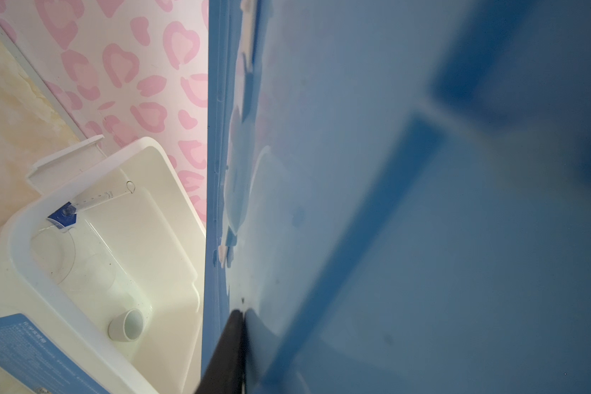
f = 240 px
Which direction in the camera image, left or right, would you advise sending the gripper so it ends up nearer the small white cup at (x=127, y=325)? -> left
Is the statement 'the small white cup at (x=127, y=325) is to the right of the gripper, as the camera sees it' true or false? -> false
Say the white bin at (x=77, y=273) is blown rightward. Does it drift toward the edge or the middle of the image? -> the middle
